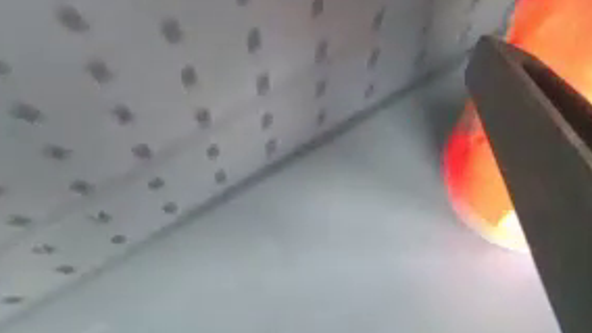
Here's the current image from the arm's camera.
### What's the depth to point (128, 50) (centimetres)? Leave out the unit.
19.7

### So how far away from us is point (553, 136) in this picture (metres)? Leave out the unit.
0.110

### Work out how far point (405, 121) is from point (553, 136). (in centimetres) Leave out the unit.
20.2

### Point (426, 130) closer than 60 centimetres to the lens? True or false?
true

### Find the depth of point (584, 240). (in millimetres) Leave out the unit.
104

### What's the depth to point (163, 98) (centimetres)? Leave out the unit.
22.5

